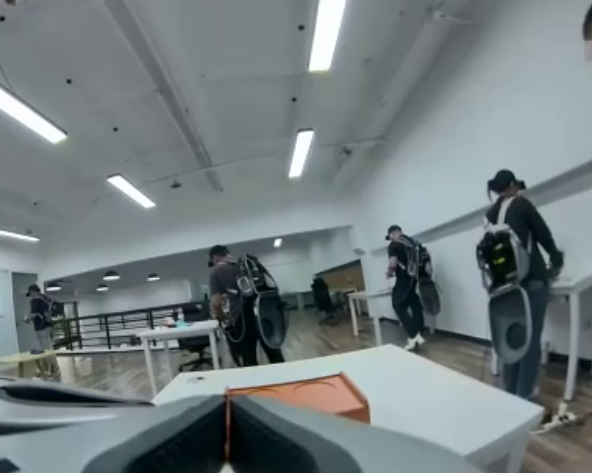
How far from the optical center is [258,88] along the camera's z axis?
2.736 m

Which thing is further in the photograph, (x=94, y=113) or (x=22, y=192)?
(x=22, y=192)

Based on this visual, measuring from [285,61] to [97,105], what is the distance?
88.66 inches

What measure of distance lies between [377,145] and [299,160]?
56.17 inches

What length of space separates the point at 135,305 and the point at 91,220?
7.458ft

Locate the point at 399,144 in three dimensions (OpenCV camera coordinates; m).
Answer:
(1.507, -1.333, 3.427)

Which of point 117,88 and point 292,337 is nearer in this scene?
point 117,88

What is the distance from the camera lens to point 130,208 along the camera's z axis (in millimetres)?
4347

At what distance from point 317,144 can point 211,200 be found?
2.353 meters

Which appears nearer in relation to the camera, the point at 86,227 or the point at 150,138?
the point at 150,138

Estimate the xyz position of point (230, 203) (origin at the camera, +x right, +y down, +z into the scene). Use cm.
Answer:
(-132.8, -70.5, 478.8)

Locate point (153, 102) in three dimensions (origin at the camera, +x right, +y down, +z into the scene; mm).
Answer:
(-1634, -1757, 2451)

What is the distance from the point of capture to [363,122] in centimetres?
357.7

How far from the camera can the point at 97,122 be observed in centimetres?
230.9

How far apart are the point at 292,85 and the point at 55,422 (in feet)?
11.066

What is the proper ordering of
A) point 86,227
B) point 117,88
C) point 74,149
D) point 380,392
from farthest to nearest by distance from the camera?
point 86,227
point 74,149
point 117,88
point 380,392

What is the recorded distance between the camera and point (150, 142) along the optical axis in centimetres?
306.3

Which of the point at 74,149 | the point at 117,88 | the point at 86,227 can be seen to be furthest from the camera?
the point at 86,227

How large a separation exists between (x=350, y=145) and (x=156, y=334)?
12.259ft

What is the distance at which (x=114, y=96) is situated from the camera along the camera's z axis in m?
2.111

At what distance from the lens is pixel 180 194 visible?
460.7 cm

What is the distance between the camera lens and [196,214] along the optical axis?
4.625 m

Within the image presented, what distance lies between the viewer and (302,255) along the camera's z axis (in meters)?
5.977
